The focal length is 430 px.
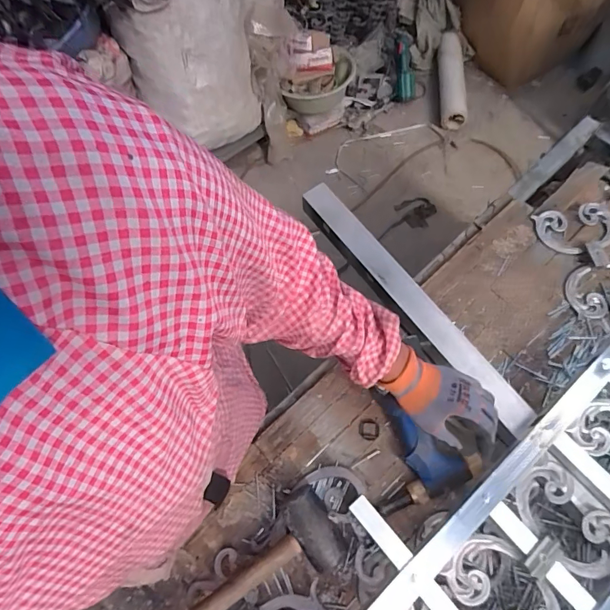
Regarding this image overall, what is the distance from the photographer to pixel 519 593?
1.975 feet

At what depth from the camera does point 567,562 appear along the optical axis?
54.1cm

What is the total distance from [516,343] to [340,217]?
1.253 ft

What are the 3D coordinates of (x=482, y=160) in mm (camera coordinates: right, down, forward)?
(737, -602, 1760)

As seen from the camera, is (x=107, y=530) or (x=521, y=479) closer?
(x=107, y=530)

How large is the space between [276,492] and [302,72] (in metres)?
1.51

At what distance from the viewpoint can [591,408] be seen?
2.034 feet

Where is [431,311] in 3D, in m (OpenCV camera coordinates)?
(0.214, 0.011, 0.715)

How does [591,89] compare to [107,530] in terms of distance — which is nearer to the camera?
[107,530]

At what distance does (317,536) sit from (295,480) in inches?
3.96

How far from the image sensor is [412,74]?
191.8 cm

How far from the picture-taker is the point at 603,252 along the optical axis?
30.60 inches

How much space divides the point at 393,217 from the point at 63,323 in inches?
63.14

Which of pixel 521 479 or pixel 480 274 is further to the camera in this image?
pixel 480 274

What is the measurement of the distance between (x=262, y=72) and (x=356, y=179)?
52.8 cm

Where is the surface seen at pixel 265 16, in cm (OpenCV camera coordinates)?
(-13.8, -102.3, 152.9)

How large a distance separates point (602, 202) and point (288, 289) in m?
0.75

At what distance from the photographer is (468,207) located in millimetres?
1680

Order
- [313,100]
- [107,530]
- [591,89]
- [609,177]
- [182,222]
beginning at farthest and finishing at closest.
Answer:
[591,89] > [313,100] > [609,177] > [107,530] > [182,222]

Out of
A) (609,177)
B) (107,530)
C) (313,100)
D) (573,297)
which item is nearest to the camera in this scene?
(107,530)

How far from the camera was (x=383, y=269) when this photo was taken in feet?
2.44

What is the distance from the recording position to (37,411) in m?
0.20

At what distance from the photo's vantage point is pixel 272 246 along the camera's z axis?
0.38 m
